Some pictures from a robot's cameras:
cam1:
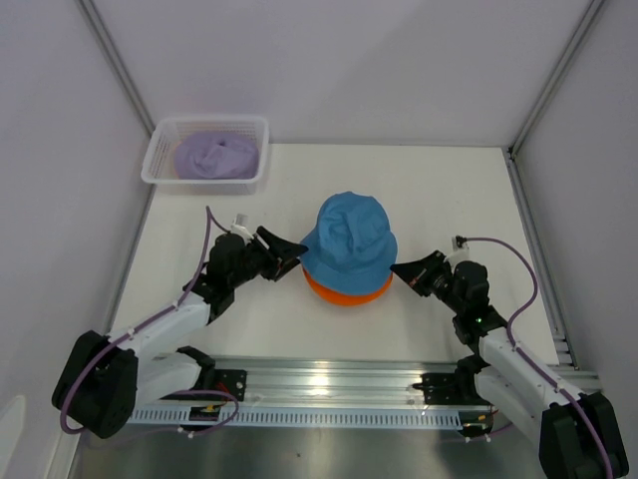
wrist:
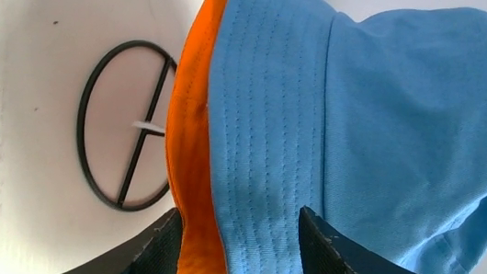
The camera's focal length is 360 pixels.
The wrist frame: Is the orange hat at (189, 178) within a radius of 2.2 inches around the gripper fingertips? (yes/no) yes
